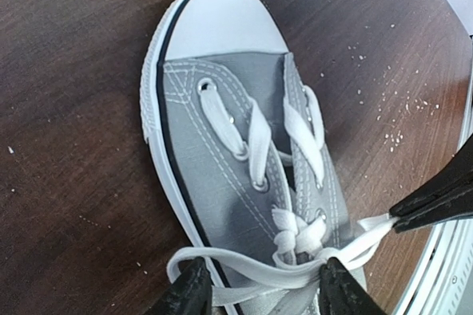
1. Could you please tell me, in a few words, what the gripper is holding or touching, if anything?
A white lace
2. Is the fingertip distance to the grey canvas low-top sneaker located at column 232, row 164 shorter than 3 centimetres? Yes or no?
No
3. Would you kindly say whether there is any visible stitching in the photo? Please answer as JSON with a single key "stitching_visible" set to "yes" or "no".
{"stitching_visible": "yes"}
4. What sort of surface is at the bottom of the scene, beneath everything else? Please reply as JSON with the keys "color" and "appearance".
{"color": "dark brown", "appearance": "wood grain"}
